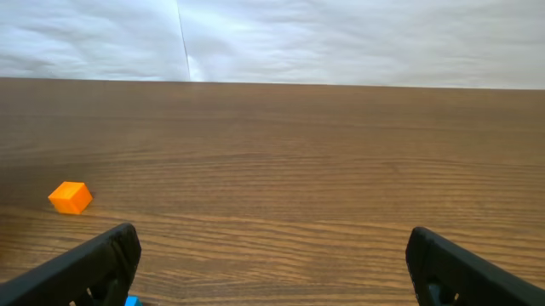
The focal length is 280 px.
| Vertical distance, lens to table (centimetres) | 24 |
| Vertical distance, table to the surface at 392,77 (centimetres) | 2 |
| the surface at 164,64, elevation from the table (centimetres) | 4 |
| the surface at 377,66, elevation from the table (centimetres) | 4 |
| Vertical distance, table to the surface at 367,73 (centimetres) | 3 |
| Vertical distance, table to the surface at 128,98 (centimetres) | 0 |
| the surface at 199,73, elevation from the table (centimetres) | 2 |
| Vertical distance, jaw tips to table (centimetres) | 16 |
